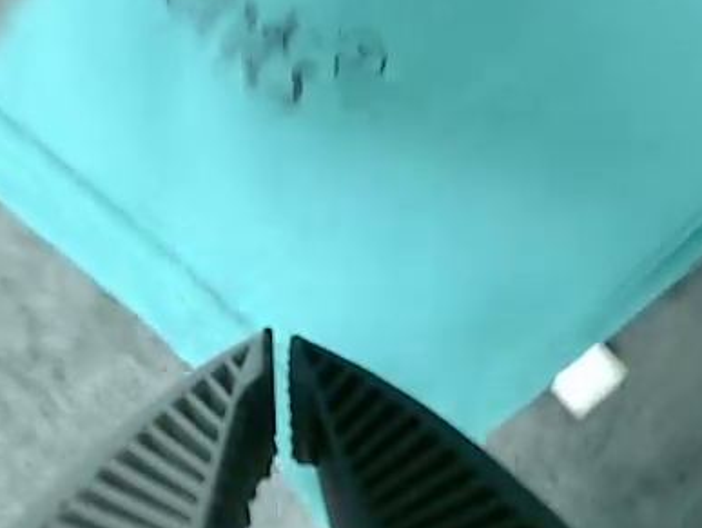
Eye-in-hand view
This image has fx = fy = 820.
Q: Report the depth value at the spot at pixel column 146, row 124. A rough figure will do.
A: Approx. 8 in.
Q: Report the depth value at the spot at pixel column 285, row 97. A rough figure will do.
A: Approx. 7 in.
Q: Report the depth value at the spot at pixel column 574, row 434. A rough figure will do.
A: Approx. 7 in.
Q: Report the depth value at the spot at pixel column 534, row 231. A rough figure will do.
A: Approx. 7 in.
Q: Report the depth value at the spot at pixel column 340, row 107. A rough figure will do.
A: Approx. 7 in.
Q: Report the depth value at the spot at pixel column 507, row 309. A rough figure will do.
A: Approx. 7 in.
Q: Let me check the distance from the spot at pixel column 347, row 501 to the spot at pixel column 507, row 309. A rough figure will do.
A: Approx. 4 in.
